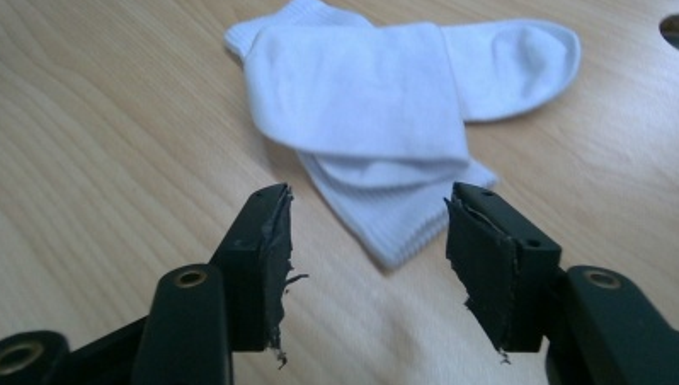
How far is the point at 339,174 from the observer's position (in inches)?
7.01

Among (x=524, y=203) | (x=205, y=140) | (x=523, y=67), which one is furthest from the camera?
(x=523, y=67)

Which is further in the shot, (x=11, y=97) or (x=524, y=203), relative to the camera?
(x=11, y=97)

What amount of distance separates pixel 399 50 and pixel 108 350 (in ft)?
0.628

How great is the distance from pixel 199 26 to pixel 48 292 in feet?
0.601

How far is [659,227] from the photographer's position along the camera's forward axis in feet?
0.555

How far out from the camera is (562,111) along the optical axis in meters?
0.207

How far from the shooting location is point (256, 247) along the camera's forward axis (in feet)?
0.234

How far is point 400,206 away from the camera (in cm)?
16.6

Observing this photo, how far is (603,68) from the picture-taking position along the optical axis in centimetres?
22.4

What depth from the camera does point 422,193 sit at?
169 mm

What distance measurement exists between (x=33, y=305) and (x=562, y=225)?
23.5cm

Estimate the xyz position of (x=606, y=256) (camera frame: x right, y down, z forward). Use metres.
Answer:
(0.118, 0.028, 0.162)

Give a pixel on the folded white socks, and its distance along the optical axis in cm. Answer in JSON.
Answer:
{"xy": [378, 96], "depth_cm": 19.2}

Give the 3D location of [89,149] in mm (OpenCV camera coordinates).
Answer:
(-135, -23, 197)

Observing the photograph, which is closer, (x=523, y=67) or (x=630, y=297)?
(x=630, y=297)

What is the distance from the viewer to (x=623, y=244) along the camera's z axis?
0.165 m

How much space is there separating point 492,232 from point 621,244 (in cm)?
12.8
